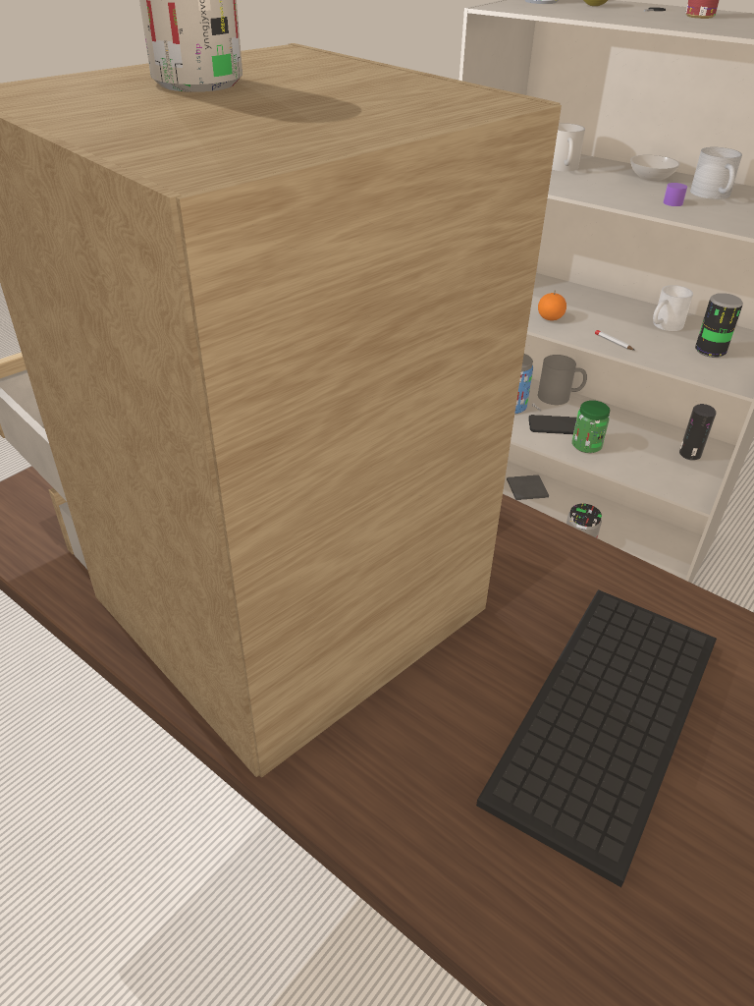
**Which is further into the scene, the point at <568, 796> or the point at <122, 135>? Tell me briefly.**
The point at <568, 796> is further.

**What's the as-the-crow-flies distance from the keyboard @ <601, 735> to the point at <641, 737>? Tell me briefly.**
That's roughly 37 millimetres.

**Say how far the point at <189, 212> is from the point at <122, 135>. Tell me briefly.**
125 millimetres

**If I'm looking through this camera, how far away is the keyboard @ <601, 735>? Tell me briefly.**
The depth is 716 millimetres.

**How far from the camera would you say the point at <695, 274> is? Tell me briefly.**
I'd estimate 1798 millimetres.

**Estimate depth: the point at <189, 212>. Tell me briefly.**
Maybe 382 millimetres.

